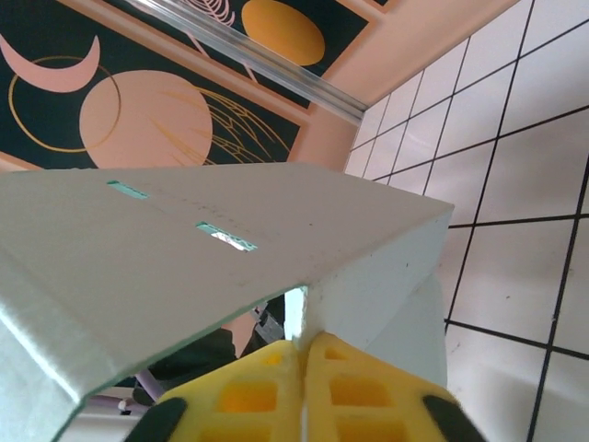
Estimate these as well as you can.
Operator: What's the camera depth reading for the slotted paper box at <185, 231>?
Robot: about 11 cm
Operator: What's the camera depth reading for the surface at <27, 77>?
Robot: about 67 cm
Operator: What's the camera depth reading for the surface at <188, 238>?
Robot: about 10 cm
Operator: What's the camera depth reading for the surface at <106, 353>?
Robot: about 6 cm
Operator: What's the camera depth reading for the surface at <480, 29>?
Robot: about 50 cm
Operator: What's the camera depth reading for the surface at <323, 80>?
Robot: about 81 cm
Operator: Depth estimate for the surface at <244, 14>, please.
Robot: about 70 cm
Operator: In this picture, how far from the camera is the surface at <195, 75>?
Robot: about 76 cm
